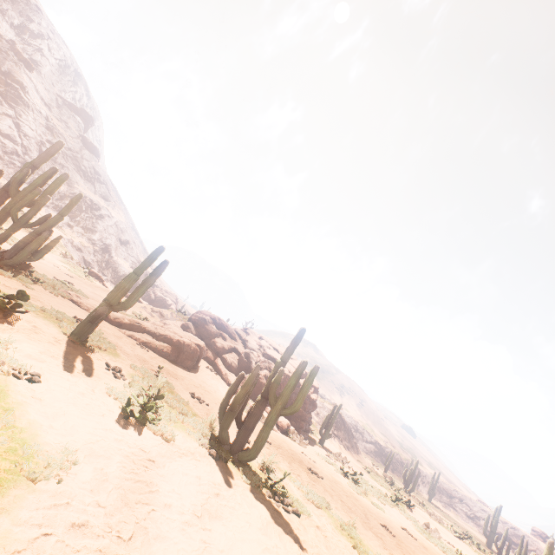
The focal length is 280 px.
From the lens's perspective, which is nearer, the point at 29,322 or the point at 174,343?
the point at 29,322

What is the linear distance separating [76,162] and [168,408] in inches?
2093

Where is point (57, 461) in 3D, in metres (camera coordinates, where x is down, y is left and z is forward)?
(2.17, 2.58, 3.26)

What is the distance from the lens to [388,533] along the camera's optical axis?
9570 mm

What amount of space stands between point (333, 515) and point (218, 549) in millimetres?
5729

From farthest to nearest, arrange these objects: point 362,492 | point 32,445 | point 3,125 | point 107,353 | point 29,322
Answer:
point 3,125 > point 362,492 > point 107,353 > point 29,322 > point 32,445

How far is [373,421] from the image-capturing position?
67.4 m

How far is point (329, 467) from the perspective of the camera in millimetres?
14641

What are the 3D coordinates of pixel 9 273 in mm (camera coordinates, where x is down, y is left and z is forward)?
(-132, 9060, 9367)

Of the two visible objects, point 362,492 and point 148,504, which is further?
point 362,492

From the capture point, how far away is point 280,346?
86.4 ft

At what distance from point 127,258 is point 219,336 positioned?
33812mm

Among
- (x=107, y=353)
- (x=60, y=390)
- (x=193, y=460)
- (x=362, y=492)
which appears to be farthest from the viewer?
(x=362, y=492)

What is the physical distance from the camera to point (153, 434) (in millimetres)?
5527

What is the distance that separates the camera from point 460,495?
52.2 meters

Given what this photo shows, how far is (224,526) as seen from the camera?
164 inches

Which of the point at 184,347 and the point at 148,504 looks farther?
the point at 184,347

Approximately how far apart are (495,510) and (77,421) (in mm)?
49779

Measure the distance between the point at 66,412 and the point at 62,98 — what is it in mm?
74372

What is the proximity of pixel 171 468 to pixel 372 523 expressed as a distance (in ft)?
28.6

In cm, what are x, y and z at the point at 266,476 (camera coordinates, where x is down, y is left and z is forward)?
(533, 29, 743)

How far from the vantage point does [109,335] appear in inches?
429

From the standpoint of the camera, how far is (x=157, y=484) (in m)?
4.08
